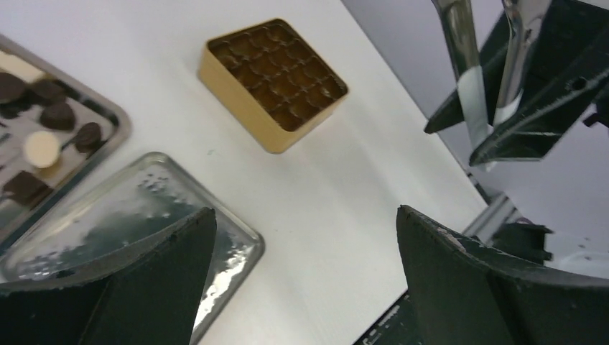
Horizontally, the tray at pixel 151,194 is offset from the gripper to the left.
To line up with the chocolate at pixel 57,118, the gripper must shift left.
The fingertips would draw even with the tray at pixel 151,194 after a forward move of 12.8 cm.
